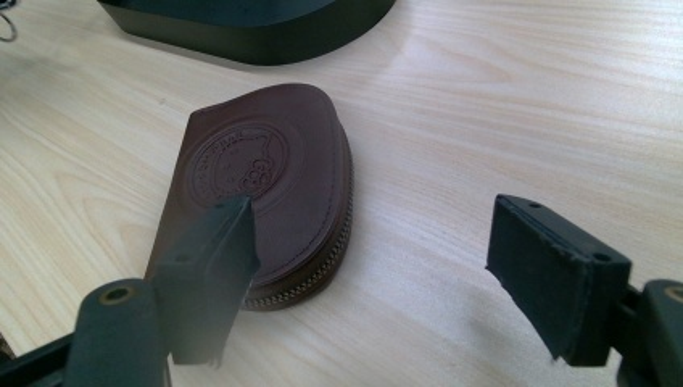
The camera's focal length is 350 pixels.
[INFO] camera-nearest of the spot at pixel x=353, y=120 and the spot at pixel x=216, y=276: the spot at pixel x=216, y=276
[INFO] the spot at pixel x=200, y=339 camera range: 7 centimeters
[INFO] estimated depth of the spot at pixel x=232, y=234: 8 centimeters
[INFO] closer to viewer the spot at pixel x=33, y=87 vs the spot at pixel x=260, y=328: the spot at pixel x=260, y=328
[INFO] the spot at pixel x=540, y=215 distance from lens: 8 centimeters
